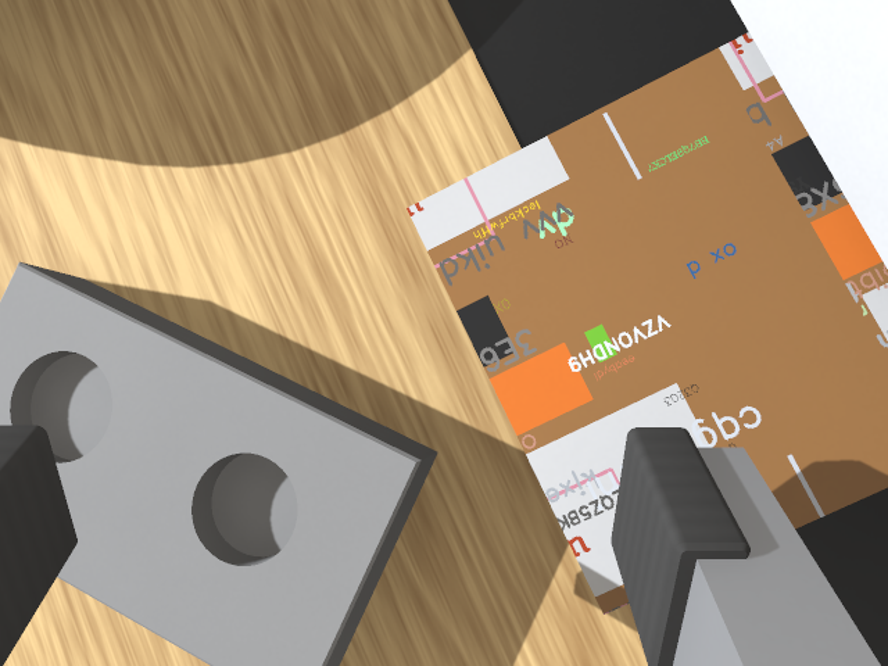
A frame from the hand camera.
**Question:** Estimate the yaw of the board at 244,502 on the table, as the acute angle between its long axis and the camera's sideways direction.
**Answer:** approx. 25 degrees

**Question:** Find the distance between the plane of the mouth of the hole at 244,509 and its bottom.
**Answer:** approx. 0.7 cm

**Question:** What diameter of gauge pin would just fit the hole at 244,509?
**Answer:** approx. 1.7 cm

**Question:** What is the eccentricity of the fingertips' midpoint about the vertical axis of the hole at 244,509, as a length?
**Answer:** approx. 2.3 cm

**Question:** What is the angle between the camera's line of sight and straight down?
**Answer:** approx. 10 degrees

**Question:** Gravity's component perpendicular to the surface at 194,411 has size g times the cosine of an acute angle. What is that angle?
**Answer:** approx. 0 degrees

